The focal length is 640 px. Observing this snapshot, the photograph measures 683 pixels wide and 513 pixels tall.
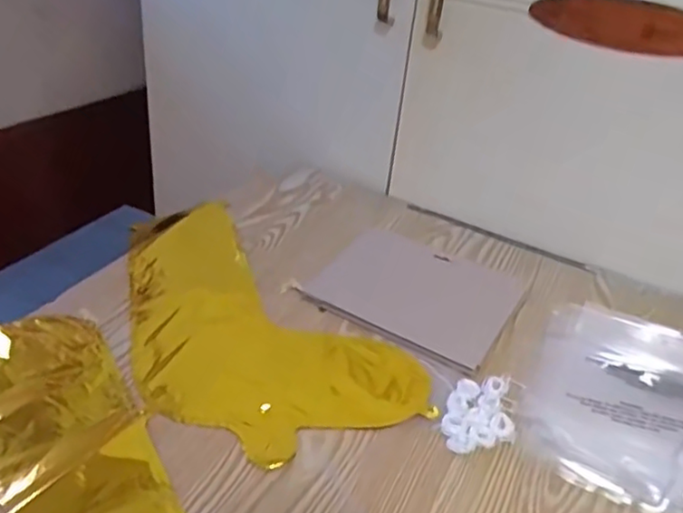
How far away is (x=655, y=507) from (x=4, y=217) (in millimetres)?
840

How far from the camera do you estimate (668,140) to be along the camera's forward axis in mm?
681

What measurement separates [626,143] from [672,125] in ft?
0.156

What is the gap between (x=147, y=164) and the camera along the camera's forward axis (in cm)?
114.9

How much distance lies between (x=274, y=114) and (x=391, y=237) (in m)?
0.652

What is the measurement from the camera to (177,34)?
3.740 ft

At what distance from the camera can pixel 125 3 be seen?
1190mm

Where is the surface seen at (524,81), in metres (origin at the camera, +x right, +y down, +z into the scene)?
(0.211, -0.202, 0.734)

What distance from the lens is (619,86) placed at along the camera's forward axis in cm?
68.5

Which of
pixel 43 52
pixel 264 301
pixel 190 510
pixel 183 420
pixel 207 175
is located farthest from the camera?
pixel 207 175

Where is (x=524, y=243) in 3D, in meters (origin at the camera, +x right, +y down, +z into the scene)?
(0.229, -0.017, 0.799)

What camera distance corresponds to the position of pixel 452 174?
2.653ft

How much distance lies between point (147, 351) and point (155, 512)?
16.9cm

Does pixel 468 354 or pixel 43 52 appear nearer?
pixel 468 354

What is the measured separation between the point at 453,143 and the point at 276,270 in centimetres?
27.9

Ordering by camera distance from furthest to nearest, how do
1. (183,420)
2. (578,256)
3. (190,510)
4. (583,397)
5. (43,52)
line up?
(43,52) → (578,256) → (583,397) → (183,420) → (190,510)

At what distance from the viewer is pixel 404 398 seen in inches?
21.62

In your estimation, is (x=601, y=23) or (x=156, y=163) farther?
(x=156, y=163)

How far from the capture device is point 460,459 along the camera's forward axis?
505 mm

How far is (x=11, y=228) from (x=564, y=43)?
76.0 centimetres

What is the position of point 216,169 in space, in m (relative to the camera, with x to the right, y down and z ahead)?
(-0.249, -0.173, 1.271)

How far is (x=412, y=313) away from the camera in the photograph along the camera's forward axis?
66.6cm

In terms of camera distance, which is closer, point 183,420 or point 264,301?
point 183,420
